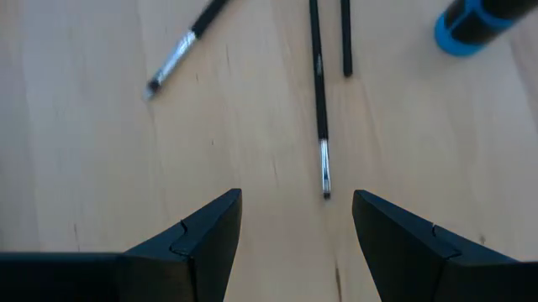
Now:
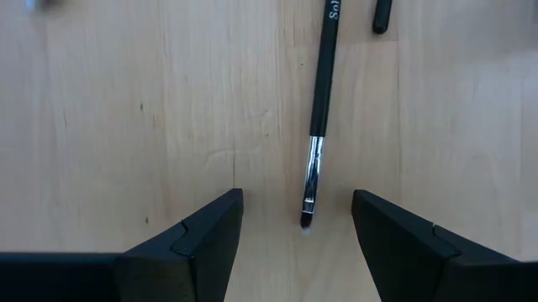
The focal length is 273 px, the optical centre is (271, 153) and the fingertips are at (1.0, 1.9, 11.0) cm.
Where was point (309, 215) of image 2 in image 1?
[328, 194]
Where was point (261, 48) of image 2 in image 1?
[281, 95]
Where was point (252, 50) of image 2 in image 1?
[276, 98]
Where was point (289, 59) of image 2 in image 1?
[299, 98]
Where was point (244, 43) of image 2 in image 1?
[270, 94]
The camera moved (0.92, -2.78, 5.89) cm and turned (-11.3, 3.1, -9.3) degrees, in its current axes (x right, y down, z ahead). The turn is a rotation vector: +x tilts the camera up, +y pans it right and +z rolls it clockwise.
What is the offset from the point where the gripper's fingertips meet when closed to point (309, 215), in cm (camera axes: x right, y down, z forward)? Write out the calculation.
Match in image 1: (328, 194)
Lens distortion: small
With the camera's turn undone = (328, 194) rotated by (11.3, -3.1, 9.3) degrees = (309, 147)
Parallax in y = 147 - 215 = -68 px
Pixels from centre = 147 - 153 = -6 px
Depth = (focal length · move down - pixels from centre · move ahead) / parallax = (273 · (-2.78) - (-6) · 5.89) / (-68) = (-758.94 - (-35.34)) / (-68) = -723.6 / (-68) = 10.6 cm
Right of the camera = (x - centre x) · depth / focal length = (309 - 271) · 10.6 / 273 = 1.5 cm
Down from the camera = (y - centre y) · depth / focal length = (215 - 153) · 10.6 / 273 = 2.4 cm
Offset = (right, down, depth) - fingertips = (1.5, 2.4, 10.6) - (1.0, 1.9, 11.0) = (0.5, 0.5, -0.4) cm
Between the fingers? yes
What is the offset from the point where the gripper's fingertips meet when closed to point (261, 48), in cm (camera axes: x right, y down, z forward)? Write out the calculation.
Match in image 1: (281, 95)
Lens distortion: small
With the camera's turn undone = (281, 95) rotated by (11.3, -3.1, 9.3) degrees = (281, 37)
Parallax in x = 281 - 261 = 20 px
Pixels from centre = 281 - 271 = 10 px
Depth = (focal length · move right - pixels from centre · move ahead) / parallax = (273 · 0.92 - 10 · 5.89) / 20 = (251.16 - 58.9) / 20 = 192.26 / 20 = 9.6 cm
Right of the camera = (x - centre x) · depth / focal length = (261 - 271) · 9.6 / 273 = -0.4 cm
Down from the camera = (y - centre y) · depth / focal length = (48 - 153) · 9.6 / 273 = -3.7 cm
Offset = (right, down, depth) - fingertips = (-0.4, -3.7, 9.6) - (1.0, 1.9, 11.0) = (-1.4, -5.6, -1.4) cm
Between the fingers? no
